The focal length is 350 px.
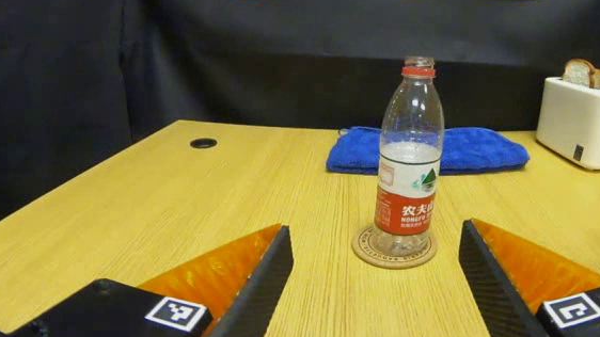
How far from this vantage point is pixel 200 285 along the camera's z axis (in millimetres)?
120

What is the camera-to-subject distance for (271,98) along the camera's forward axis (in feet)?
2.446

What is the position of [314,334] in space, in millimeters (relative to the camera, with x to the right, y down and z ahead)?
(2, 157, 250)

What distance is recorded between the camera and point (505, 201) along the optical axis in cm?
41.0

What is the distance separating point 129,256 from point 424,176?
0.322 m

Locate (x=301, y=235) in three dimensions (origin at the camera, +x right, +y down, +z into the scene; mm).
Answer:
(-1, 87, 383)

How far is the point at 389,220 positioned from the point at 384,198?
26 mm

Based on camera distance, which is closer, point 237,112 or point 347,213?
point 347,213

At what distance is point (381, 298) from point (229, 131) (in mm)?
539

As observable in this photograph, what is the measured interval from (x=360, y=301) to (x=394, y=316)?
35 mm

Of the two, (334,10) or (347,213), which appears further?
(334,10)

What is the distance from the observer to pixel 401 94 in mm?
276

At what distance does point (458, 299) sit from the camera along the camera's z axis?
0.264 metres

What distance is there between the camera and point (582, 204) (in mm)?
354

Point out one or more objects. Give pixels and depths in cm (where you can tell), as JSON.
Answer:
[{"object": "white toaster", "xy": [586, 123], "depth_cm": 41.5}, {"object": "wooden table", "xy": [180, 201], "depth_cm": 45.0}, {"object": "clear water bottle", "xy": [409, 169]}, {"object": "round coaster", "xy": [392, 261], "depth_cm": 32.4}]

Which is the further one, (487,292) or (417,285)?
(417,285)

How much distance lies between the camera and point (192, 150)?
0.620 m

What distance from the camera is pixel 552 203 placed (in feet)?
1.235
